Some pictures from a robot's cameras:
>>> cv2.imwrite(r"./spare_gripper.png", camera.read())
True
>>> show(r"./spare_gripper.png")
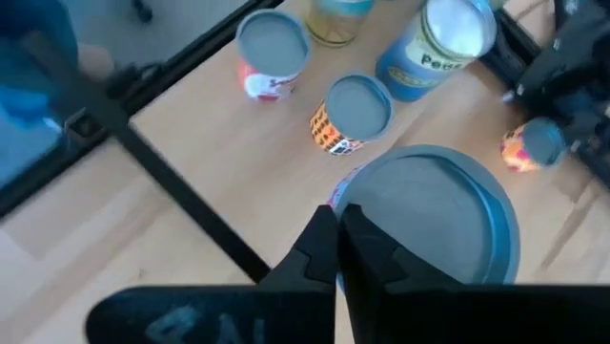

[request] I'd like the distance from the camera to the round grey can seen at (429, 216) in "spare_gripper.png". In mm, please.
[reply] about 115 mm
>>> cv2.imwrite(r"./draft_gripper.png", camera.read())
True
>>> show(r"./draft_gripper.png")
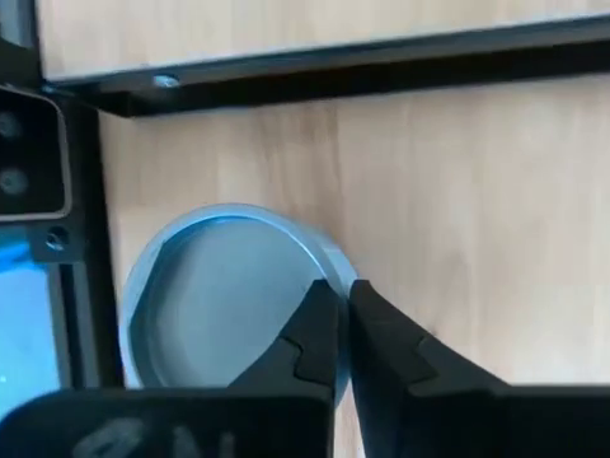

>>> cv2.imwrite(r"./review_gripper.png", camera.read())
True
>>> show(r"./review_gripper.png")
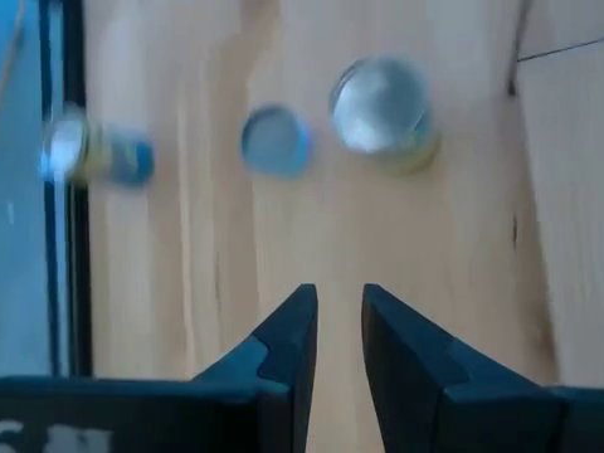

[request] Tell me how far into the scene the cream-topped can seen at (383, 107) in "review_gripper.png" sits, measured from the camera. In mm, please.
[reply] about 278 mm
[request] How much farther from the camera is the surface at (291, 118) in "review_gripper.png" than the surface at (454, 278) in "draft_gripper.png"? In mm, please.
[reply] 240 mm
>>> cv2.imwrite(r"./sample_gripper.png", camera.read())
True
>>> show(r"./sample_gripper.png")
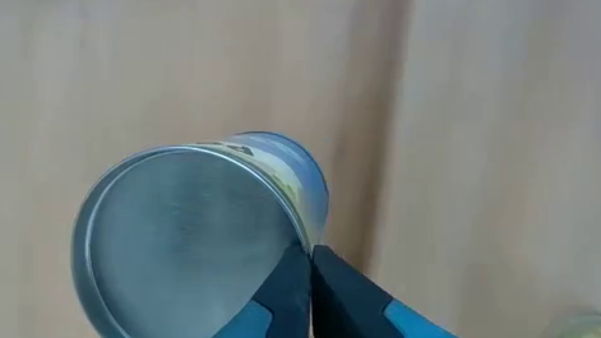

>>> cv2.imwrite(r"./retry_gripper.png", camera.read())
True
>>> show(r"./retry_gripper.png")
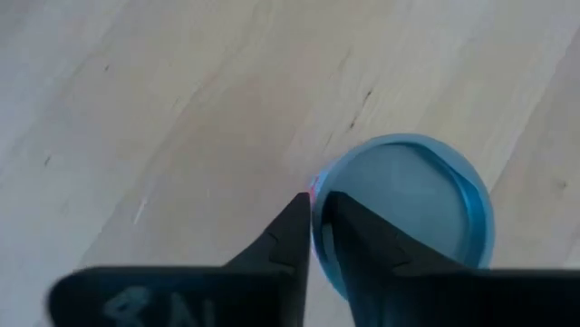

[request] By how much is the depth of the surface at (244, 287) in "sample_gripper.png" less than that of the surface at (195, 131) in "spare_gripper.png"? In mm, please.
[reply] 182 mm
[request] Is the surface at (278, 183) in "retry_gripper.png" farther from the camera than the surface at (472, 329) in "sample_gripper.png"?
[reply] no
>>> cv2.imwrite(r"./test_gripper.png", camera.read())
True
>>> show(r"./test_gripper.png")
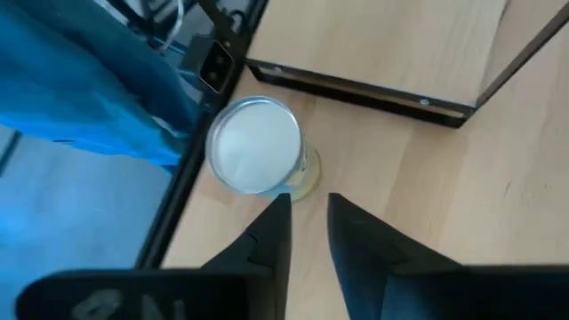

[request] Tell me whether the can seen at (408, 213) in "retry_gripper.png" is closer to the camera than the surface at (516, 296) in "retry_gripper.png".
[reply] no
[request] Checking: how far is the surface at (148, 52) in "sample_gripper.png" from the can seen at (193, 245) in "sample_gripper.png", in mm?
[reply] about 171 mm
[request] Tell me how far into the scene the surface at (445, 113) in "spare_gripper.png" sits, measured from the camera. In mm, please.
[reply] about 413 mm
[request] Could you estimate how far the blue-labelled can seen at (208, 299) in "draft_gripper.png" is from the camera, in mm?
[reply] about 117 mm
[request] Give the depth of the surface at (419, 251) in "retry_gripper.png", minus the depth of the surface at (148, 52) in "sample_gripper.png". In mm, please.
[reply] -180 mm
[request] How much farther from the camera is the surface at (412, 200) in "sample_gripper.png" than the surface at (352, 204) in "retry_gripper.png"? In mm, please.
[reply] 137 mm
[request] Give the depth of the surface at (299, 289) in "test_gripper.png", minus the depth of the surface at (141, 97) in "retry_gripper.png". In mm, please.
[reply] 140 mm
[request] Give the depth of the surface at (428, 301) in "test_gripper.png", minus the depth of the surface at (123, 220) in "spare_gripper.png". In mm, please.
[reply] -263 mm
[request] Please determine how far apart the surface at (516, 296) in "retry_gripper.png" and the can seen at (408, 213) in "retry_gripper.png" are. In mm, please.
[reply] about 79 mm
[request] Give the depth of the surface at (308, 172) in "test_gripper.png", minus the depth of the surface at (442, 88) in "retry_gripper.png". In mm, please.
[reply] 106 mm
